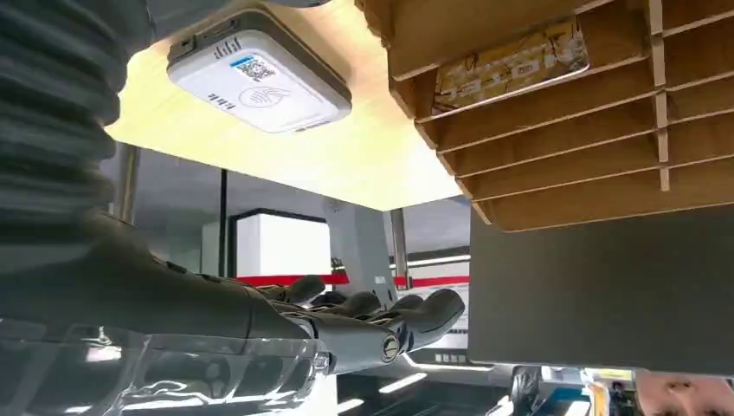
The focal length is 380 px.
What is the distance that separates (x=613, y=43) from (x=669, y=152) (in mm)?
72

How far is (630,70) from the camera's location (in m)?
0.16

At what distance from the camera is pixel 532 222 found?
24.1 cm

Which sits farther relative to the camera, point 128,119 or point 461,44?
point 128,119

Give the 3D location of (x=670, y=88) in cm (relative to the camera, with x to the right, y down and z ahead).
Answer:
(12.4, -5.0, 15.2)

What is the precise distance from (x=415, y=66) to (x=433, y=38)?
0.55 inches

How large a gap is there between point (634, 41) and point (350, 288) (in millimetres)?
1460

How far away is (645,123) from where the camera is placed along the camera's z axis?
17.6 cm

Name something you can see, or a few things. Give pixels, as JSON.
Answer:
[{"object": "printed card", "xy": [510, 63]}, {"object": "sensor", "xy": [259, 83]}]

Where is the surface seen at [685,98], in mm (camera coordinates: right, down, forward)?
(140, -49, 163)

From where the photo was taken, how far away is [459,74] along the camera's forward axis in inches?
6.08

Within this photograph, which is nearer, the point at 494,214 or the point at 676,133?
the point at 676,133

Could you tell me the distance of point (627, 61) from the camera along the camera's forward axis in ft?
0.49

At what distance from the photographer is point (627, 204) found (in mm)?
213

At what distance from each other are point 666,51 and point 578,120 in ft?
0.15

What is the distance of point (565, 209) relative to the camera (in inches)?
9.14

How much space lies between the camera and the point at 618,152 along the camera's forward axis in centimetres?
20.1

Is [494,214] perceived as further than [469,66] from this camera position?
Yes
